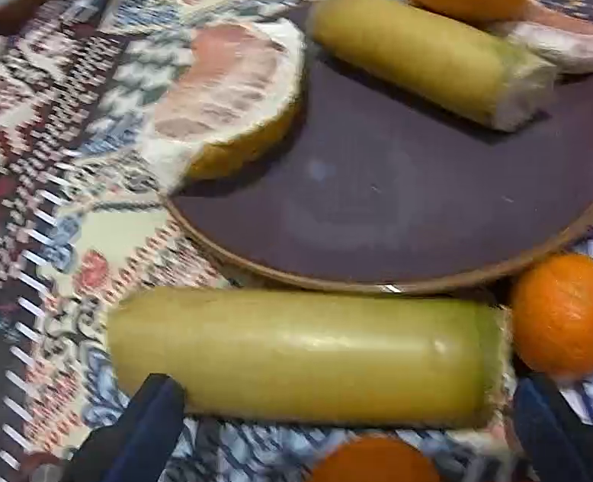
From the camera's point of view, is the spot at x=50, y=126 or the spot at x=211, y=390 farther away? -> the spot at x=50, y=126
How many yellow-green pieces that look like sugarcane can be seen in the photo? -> Two
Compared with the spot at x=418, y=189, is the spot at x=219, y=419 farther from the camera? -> no
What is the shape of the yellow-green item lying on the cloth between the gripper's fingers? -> A cylinder
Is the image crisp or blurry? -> Blurry
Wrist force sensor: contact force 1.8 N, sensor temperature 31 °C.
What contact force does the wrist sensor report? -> 1.8 N
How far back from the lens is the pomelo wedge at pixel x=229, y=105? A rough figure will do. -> 7 in
